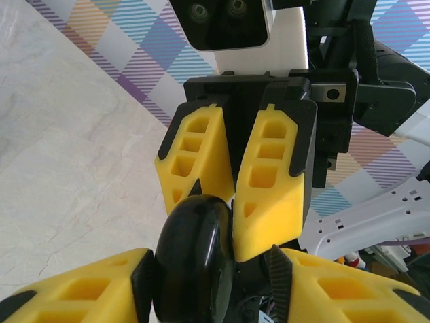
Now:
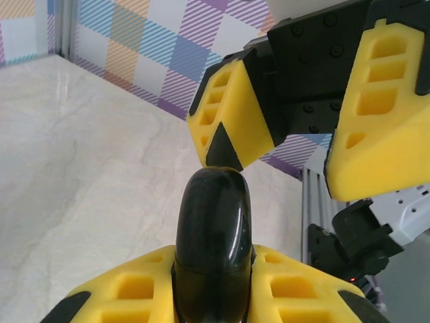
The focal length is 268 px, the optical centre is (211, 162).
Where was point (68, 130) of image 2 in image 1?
[8, 80]
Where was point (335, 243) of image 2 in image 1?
[261, 259]
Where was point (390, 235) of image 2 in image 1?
hidden
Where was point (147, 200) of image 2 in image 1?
[86, 181]
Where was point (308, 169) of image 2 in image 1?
hidden
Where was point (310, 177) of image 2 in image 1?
hidden
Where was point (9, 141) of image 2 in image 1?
out of view
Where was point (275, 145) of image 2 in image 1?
moved
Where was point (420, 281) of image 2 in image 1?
hidden
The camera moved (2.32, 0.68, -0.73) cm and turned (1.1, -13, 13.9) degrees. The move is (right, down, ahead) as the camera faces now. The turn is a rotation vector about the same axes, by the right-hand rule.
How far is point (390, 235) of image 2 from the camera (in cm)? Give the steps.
Match in image 1: hidden, so can't triangulate
Depth: about 35.4 cm
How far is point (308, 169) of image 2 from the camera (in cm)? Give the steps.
Match in image 1: hidden, so can't triangulate
Depth: about 72.7 cm
